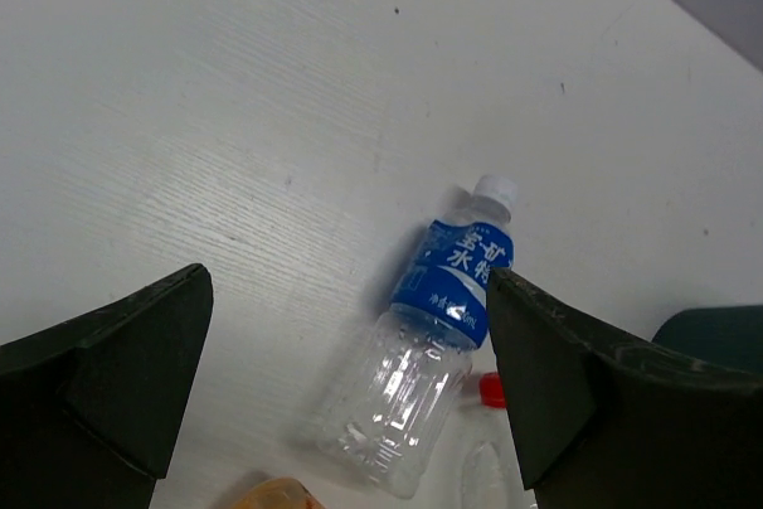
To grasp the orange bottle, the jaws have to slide left.
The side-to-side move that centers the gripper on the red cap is three inches to the right.
